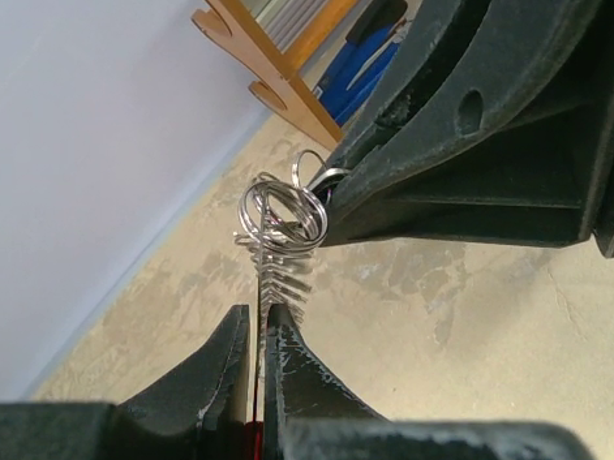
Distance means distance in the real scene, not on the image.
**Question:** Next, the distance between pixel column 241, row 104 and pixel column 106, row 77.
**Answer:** 16.7 cm

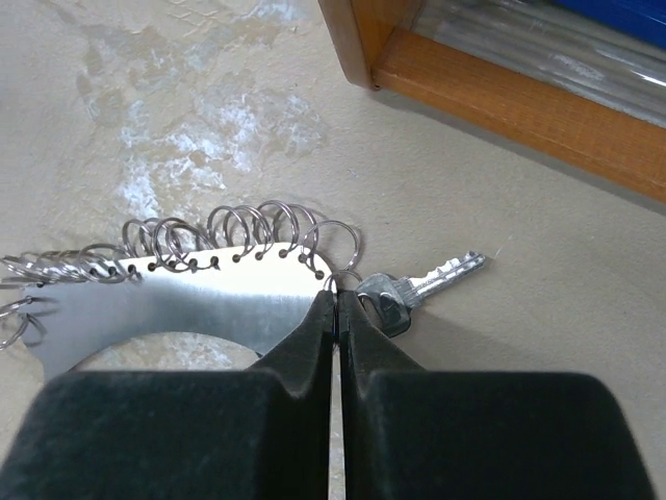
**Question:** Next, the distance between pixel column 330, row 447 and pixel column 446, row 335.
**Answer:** 9.1 cm

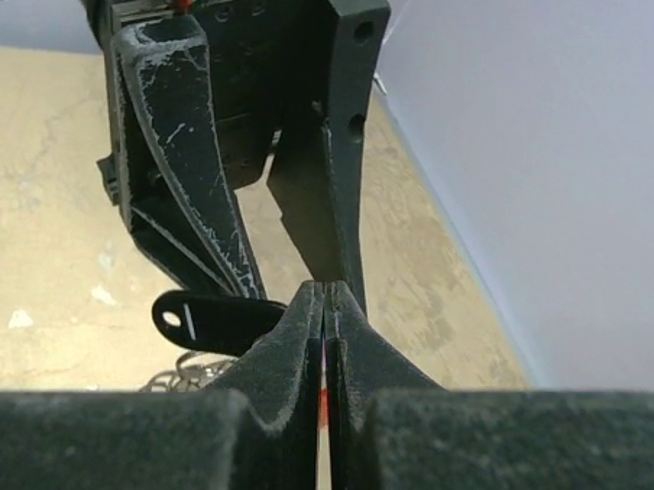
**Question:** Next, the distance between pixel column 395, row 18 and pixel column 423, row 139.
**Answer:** 20.1 cm

